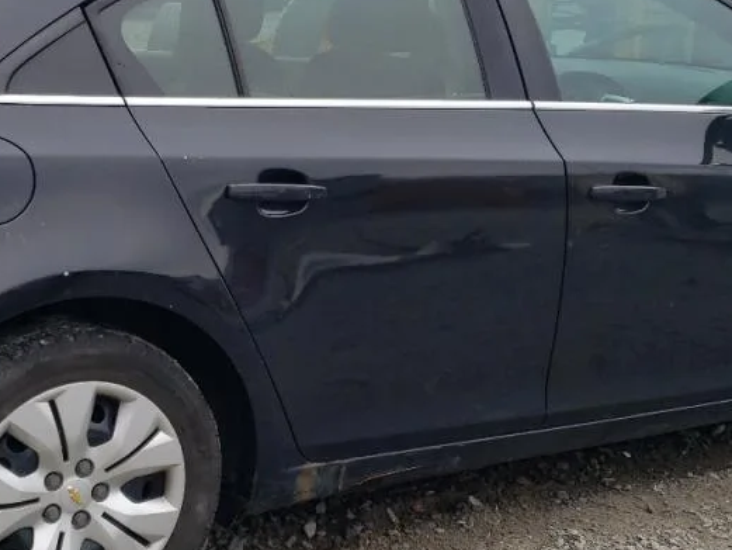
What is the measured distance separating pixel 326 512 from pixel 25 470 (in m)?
1.14

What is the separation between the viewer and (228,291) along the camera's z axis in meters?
3.06

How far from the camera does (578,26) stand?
3.73 m

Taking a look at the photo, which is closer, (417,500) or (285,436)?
(285,436)

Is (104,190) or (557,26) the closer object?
(104,190)

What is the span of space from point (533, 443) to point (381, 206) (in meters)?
0.83

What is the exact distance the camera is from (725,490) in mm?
4101

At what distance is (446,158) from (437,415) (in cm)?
64

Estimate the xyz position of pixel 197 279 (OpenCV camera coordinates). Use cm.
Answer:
(-36, 1, 300)

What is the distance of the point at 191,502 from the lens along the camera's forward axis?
3114 mm

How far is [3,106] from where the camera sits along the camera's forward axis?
9.43 feet

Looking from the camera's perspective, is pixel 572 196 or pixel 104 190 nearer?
pixel 104 190

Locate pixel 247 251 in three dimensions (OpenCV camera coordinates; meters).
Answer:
(-0.26, -0.05, 3.08)

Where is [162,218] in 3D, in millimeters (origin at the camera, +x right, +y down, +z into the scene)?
(-433, -119, 2962)

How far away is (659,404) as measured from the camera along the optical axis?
3835 millimetres

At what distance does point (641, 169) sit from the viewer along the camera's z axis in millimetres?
3620

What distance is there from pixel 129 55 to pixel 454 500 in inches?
63.8

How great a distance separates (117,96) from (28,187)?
0.31 metres

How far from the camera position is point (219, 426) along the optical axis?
10.7 feet

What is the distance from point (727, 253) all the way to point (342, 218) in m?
1.19

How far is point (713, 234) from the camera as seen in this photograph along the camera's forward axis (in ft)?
12.3
